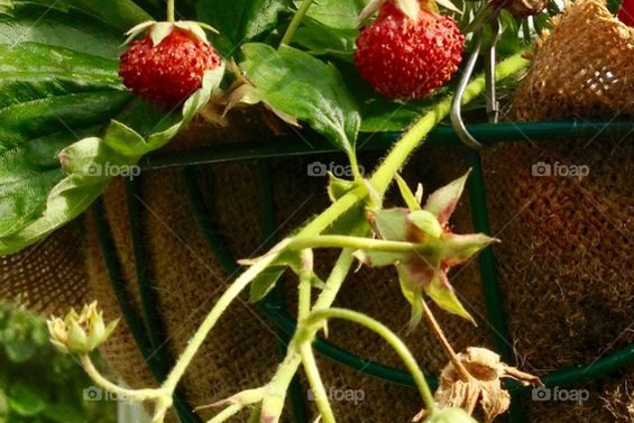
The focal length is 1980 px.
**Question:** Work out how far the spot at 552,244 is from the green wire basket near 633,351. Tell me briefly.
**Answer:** Roughly 4.3 centimetres in a straight line.

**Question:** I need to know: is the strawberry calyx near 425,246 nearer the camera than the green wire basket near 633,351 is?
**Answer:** Yes.

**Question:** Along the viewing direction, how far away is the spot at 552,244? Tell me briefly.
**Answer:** Estimated at 62.6 centimetres.

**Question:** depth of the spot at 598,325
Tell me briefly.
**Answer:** 63.7 centimetres from the camera.

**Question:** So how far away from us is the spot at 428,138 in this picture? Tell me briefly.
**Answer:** Estimated at 62.5 centimetres.

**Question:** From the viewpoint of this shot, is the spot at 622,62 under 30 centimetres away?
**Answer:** No.

